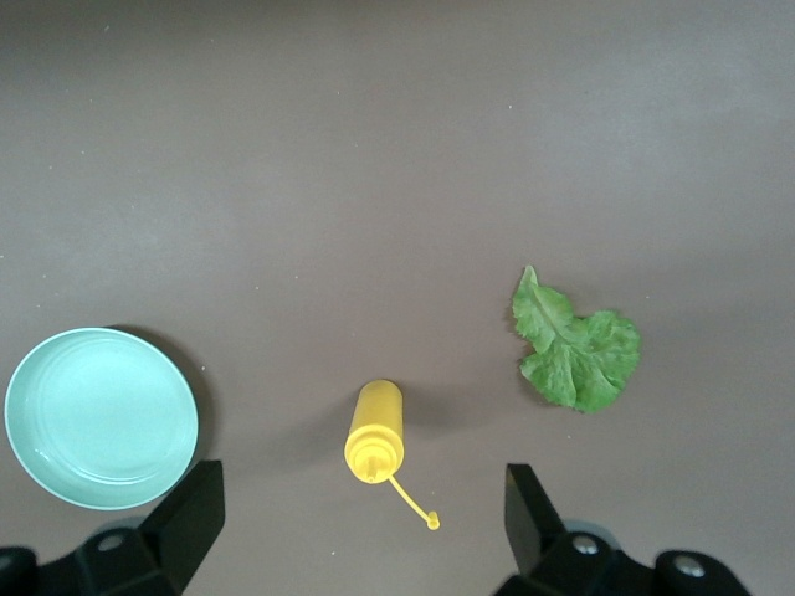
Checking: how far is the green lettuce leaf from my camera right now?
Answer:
roughly 20.0 inches
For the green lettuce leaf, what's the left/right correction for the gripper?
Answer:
right 8.2 inches
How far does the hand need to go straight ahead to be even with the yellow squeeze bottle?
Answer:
roughly 7.9 inches
